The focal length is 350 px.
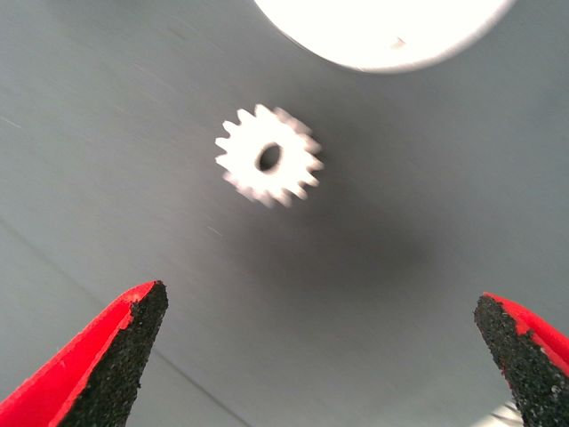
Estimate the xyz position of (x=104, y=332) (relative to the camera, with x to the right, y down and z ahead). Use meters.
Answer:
(-0.039, 0.024, 0.071)

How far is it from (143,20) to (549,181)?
0.712 ft

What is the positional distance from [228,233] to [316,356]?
93mm

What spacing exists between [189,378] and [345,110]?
0.590 feet

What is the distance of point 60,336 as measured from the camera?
0.656 feet

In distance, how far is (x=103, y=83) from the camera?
0.162 meters

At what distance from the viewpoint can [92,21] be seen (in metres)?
0.155

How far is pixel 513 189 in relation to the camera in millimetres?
182

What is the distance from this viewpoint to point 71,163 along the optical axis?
17.2 centimetres

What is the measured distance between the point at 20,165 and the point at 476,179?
233 millimetres

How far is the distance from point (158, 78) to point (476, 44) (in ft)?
0.493

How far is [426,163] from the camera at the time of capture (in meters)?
0.177

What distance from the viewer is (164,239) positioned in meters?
0.184

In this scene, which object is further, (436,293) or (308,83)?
(436,293)

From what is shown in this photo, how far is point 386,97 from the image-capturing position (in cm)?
16.8

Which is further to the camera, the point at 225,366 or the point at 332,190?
the point at 225,366

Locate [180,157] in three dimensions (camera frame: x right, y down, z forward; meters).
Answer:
(-0.055, -0.030, 0.172)

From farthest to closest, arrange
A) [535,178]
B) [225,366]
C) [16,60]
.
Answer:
1. [225,366]
2. [535,178]
3. [16,60]

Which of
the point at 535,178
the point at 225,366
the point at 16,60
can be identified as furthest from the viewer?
the point at 225,366

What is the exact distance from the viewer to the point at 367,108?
16.9 cm

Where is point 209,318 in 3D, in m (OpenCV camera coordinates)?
(-0.047, 0.059, 0.199)

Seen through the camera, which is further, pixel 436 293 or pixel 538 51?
pixel 436 293

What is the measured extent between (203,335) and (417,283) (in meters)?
0.128
